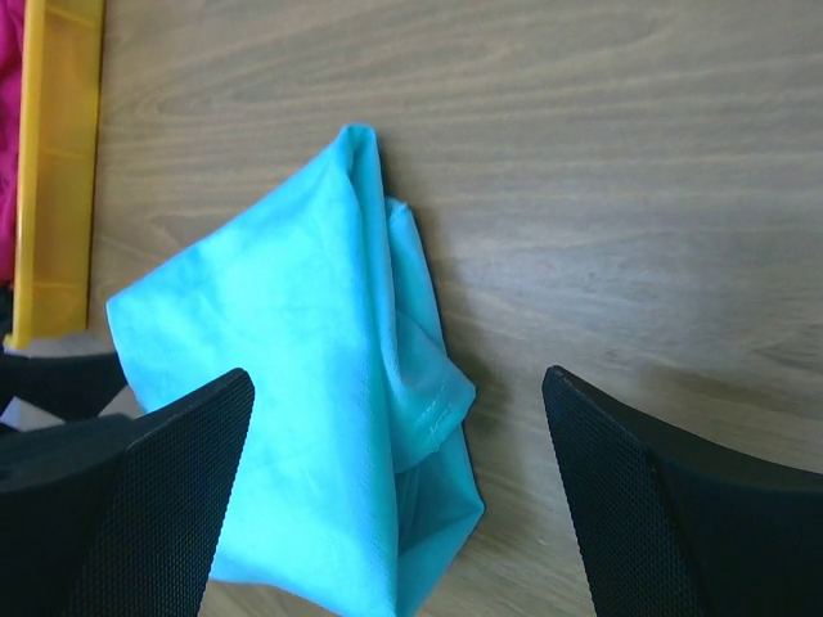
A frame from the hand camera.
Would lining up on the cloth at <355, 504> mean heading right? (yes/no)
No
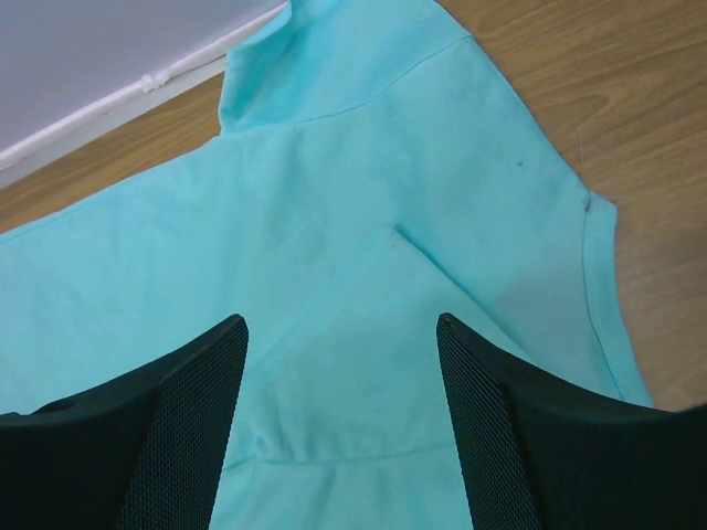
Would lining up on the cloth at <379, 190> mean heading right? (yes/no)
Yes
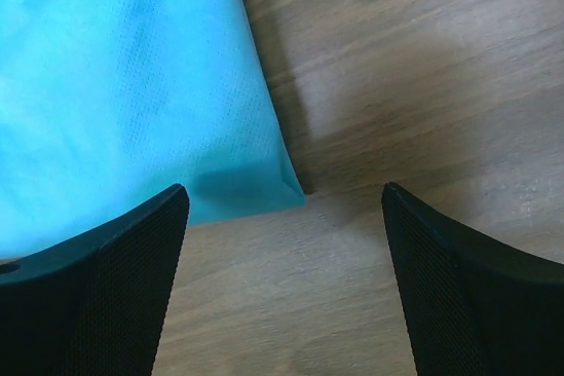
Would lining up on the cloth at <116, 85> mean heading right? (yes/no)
No
